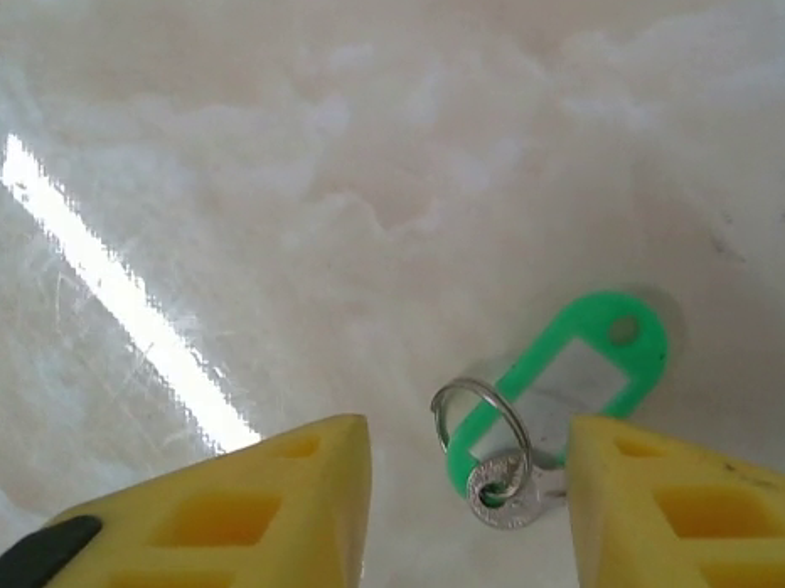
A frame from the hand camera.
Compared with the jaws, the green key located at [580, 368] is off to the right.
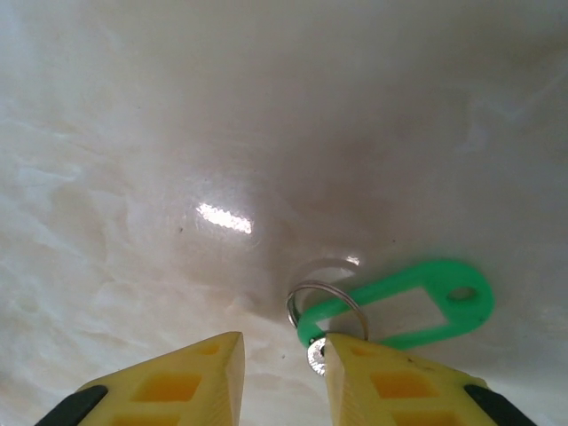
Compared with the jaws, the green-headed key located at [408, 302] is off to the right.
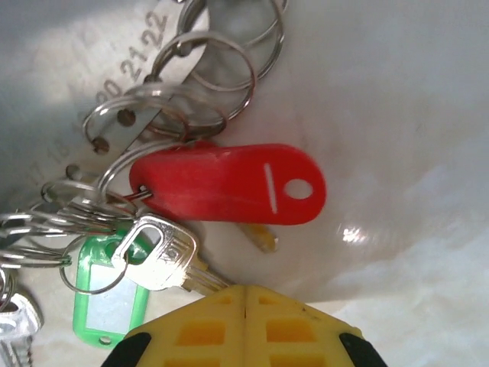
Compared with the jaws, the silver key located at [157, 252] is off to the left.
